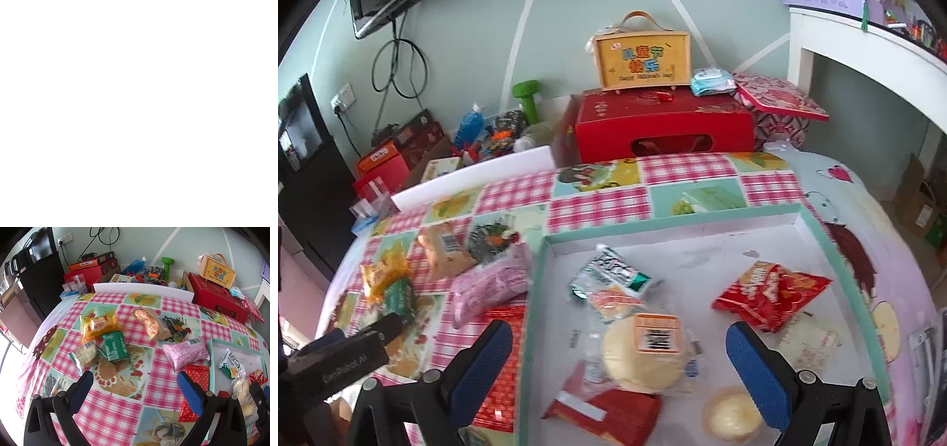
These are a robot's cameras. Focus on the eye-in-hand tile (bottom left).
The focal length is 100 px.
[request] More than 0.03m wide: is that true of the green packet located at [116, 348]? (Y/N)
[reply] Y
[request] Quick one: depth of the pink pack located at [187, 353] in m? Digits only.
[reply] 0.179
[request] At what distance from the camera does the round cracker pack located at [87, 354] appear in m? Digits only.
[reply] 0.200
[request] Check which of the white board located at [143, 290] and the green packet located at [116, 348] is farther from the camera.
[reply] white board
